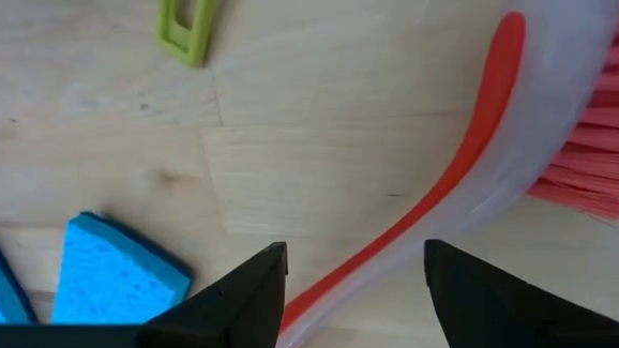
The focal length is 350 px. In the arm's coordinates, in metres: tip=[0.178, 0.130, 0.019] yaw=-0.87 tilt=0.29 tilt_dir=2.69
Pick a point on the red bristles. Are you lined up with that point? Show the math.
Red bristles: at (604, 150)
Going straight down, the gripper lands at: (367, 211)
Offset right in the picture ≈ 0.065 m
Offset up in the picture ≈ 0.034 m
Picture right, in the arm's axes = (cos(yaw), sin(yaw)) = (cos(-0.87), sin(-0.87)) = (0.645, -0.764)
Picture up, in the arm's axes = (-sin(yaw), cos(yaw)) = (0.764, 0.645)
Move = offset right × picture right + offset up × picture up = 0.065 × (0.645, -0.764) + 0.034 × (0.764, 0.645) = (0.068, -0.028) m
Goal = tip + move = (0.178, 0.130) + (0.068, -0.028) = (0.246, 0.102) m
Distance to move = √(0.068² + (-0.028)²) = 0.074 m
Lined up (within 0.02 m)? 0.074 ≥ 0.02, so no
